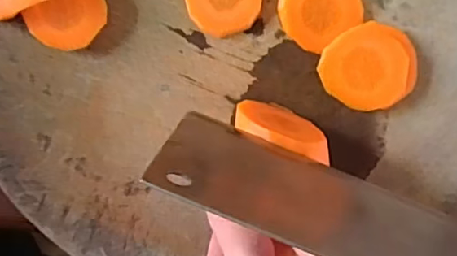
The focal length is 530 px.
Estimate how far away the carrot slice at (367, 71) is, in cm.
27.6
